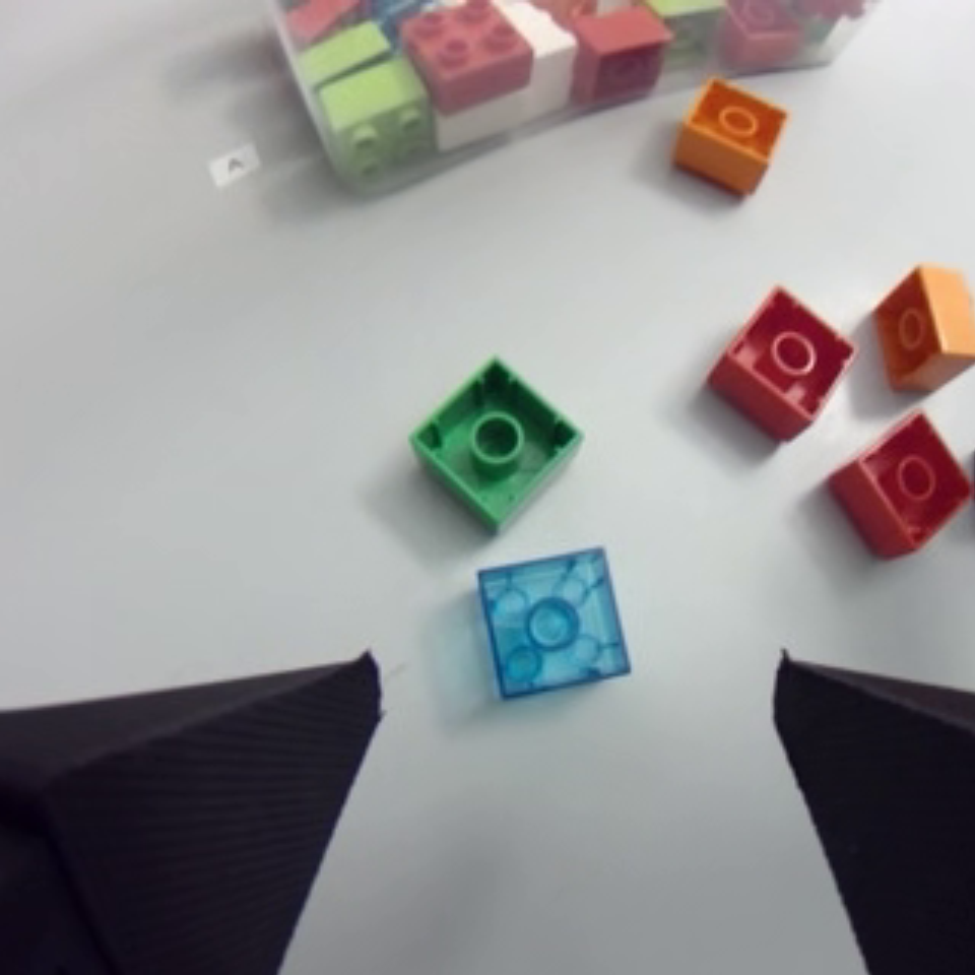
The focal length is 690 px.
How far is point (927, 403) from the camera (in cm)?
21.4
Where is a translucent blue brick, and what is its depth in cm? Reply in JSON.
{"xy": [559, 650], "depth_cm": 16.3}
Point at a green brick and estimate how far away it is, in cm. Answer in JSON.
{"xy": [498, 440], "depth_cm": 18.3}
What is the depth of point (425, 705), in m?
0.175
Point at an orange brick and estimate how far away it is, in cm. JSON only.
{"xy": [924, 318], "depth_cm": 19.2}
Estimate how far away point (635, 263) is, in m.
0.213
